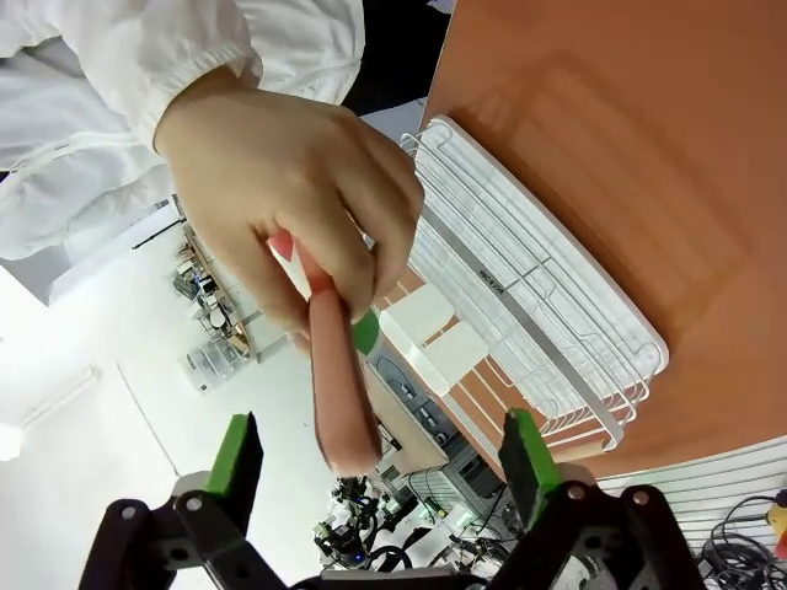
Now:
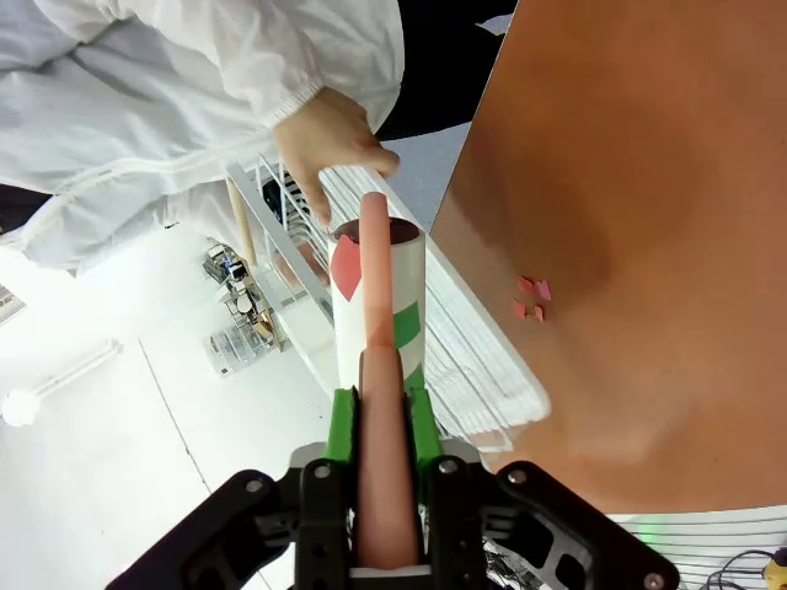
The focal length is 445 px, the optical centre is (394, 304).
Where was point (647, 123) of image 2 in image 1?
[598, 76]
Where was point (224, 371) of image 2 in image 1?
[203, 388]
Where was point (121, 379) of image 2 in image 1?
[102, 405]
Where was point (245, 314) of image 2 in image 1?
[219, 328]
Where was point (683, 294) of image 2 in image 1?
[650, 239]
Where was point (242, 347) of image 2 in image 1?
[219, 362]
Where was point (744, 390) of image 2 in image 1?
[723, 327]
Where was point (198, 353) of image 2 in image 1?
[176, 372]
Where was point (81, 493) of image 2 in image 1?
[74, 524]
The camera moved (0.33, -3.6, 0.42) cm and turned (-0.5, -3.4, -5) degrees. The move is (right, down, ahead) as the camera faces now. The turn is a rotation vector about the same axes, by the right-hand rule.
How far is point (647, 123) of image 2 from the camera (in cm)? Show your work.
In image 1: (598, 76)
Lens distortion: too large to triangulate
Depth by eye ≈ 32.7 cm
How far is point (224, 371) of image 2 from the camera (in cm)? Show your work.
In image 1: (203, 388)
Lens distortion: too large to triangulate
Depth by eye ≈ 469.7 cm
